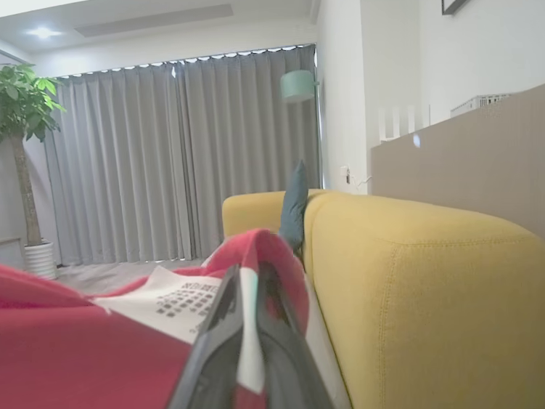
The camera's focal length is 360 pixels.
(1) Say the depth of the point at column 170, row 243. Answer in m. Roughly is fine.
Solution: ~3.92 metres
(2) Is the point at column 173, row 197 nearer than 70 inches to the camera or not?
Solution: no
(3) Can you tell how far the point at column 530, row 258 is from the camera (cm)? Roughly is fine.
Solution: ~55 centimetres
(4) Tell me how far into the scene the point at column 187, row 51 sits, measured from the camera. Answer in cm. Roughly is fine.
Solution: ~383 centimetres
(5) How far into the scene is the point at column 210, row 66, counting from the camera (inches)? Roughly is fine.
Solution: ~153 inches
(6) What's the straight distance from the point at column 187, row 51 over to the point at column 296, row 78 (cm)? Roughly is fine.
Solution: ~131 centimetres
